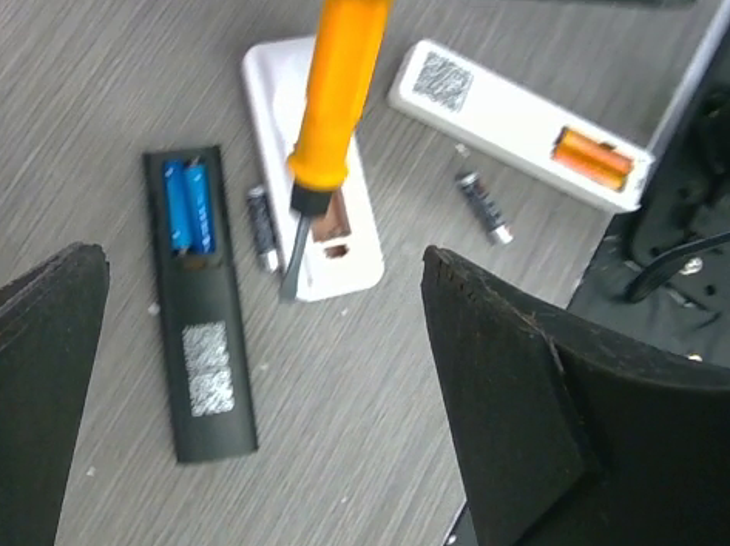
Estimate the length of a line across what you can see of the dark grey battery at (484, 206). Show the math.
Physical size ≈ 4.4 cm
Edges: (464, 173), (506, 243)
Apparent size = √((506 − 464)² + (243 − 173)²) = 82 px
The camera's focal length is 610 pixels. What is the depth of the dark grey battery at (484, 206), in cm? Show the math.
Distance = focal length × physical size ÷ apparent size = 610 × 4.4 ÷ 82 = 32.7 cm
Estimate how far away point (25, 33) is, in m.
0.304
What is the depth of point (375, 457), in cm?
30.6
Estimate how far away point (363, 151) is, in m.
0.325
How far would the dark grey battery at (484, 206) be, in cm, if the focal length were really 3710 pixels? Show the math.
Distance = focal length × physical size ÷ apparent size = 3710 × 4.4 ÷ 82 = 199.1 cm
